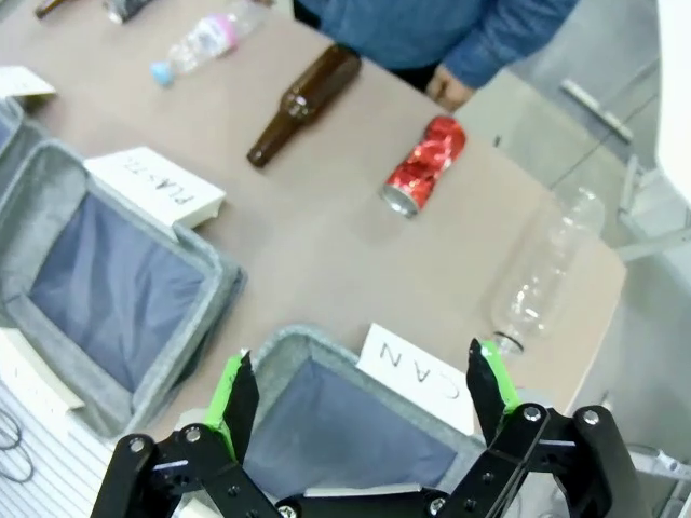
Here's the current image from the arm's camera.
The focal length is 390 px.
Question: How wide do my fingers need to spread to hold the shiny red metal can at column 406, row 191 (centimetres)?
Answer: That'd be about 4 centimetres.

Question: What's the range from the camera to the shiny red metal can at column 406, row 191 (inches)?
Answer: 17 inches, roughly.

